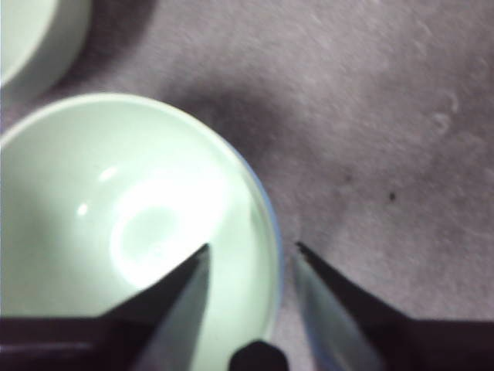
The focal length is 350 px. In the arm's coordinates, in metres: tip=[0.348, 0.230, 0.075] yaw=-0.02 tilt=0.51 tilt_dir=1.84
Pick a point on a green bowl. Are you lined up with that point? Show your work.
Green bowl: at (119, 183)
Where the gripper would land: (261, 247)
Error right in the image: about -0.082 m
Error up in the image: about 0.032 m
Image right, in the arm's axes = (cos(yaw), sin(yaw)) = (cos(-0.02), sin(-0.02)) = (1.000, -0.020)
Image up, in the arm's axes = (-sin(yaw), cos(yaw)) = (0.020, 1.000)
Move = error right * image right + error up * image up = -0.082 * (1.000, -0.020) + 0.032 * (0.020, 1.000) = (-0.081, 0.034) m
New position = tip + move = (0.348, 0.230) + (-0.081, 0.034) = (0.267, 0.264) m
Distance to move = sqrt((-0.081)^2 + 0.034^2) = 0.088 m
Lined up (within 0.02 m)? 0.088 >= 0.02, so no
